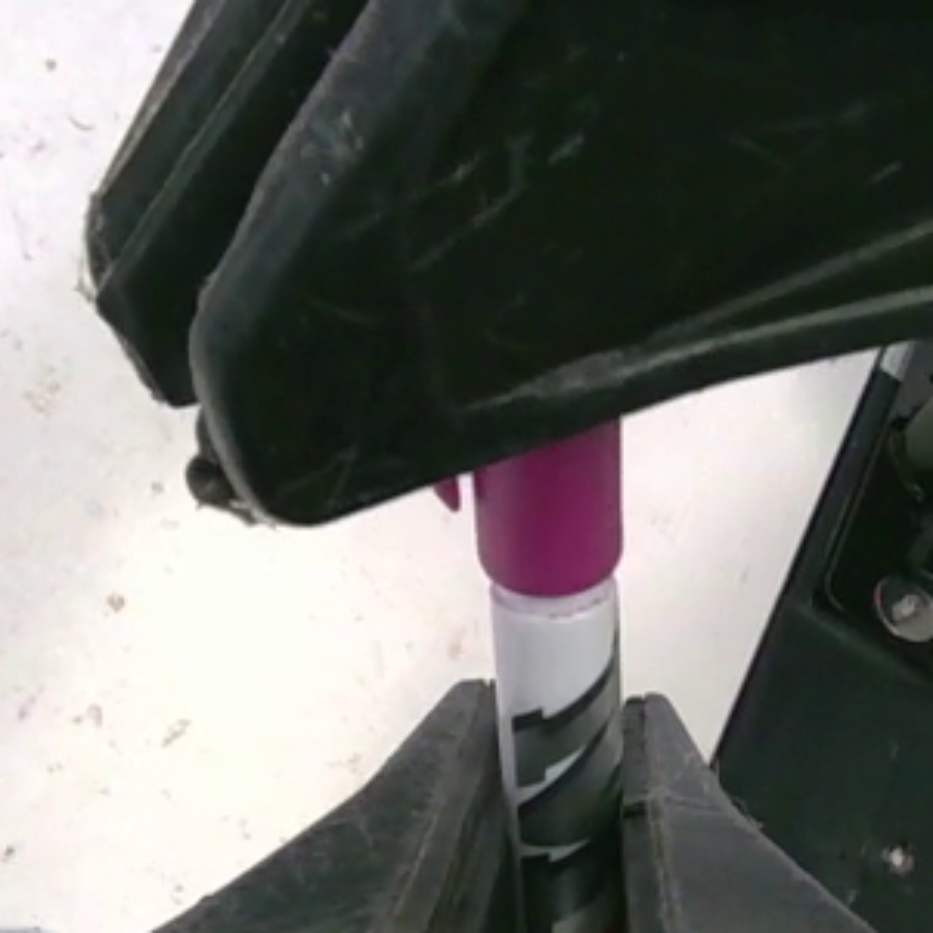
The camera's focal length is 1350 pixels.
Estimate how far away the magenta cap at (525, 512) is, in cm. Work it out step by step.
Real size ≈ 1.0 cm
Edge pixels: (475, 515), (617, 508)
Apparent size = sqrt((617 - 475)^2 + (515 - 508)^2) = 142 px
Depth = focal length * real size / apparent size = 1350 * 1.0 / 142 = 9.5 cm
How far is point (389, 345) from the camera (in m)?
0.072
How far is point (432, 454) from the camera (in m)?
0.077
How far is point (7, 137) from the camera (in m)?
0.467
